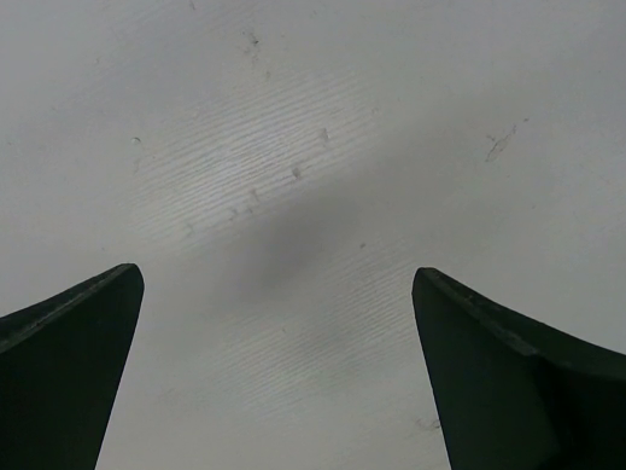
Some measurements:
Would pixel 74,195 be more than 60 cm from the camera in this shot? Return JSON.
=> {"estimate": false}
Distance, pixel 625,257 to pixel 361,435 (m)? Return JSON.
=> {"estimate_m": 0.209}
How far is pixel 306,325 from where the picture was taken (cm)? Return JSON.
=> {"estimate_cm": 30.8}
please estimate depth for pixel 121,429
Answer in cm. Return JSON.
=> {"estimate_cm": 31.0}
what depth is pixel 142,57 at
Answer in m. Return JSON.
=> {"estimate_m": 0.286}
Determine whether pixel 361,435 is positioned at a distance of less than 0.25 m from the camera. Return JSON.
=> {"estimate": false}
